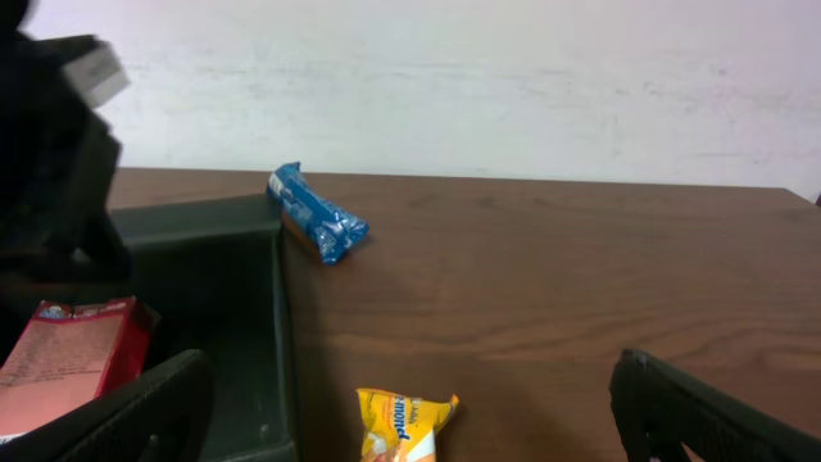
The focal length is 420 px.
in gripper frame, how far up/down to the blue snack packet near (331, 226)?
Down by 10.2 cm
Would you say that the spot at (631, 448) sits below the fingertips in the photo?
Yes
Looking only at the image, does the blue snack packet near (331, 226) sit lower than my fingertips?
No
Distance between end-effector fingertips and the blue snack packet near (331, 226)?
Approximately 33.9 cm
